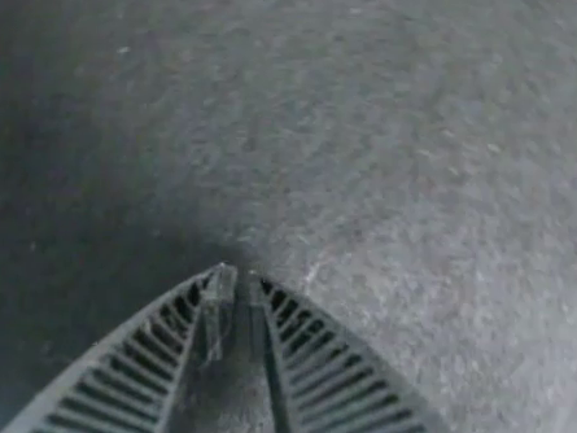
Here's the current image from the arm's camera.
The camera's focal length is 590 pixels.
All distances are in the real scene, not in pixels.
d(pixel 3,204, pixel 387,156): 4 in.
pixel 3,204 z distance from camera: 6 in.
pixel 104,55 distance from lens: 6 in.
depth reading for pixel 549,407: 6 in.
